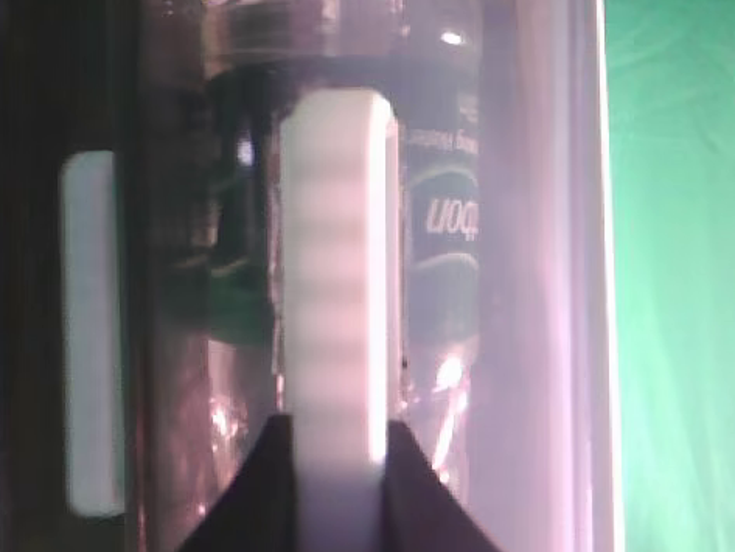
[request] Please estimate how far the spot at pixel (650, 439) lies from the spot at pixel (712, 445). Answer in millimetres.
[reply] It comes to 28 millimetres.
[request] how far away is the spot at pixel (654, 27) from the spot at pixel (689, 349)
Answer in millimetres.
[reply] 160 millimetres
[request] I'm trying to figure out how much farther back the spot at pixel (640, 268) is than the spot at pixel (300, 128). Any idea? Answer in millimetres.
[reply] 286 millimetres more distance.
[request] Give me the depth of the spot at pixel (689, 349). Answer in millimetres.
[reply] I'd estimate 375 millimetres.
